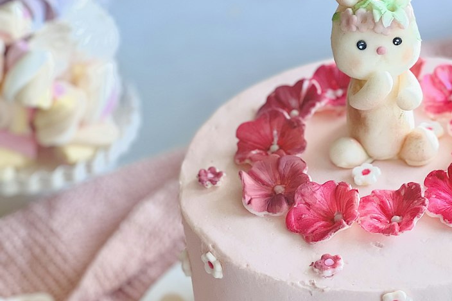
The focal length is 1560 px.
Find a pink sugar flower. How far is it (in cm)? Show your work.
Pixel: (322, 210)
Endpoints: (287, 226), (357, 193)
Span in the image = sqrt((357 - 287)^2 + (226 - 193)^2) = 77 px
Physical span ≈ 3.5 cm
Distance from the camera = focal length * physical span / span in the image = 1560 * 3.5 / 77 = 70.9 cm
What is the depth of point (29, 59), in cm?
83.1
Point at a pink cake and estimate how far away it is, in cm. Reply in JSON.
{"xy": [382, 266], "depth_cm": 67.9}
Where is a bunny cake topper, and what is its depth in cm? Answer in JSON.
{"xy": [376, 50], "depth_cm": 68.8}
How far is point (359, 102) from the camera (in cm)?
70.1
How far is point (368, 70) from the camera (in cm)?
69.2
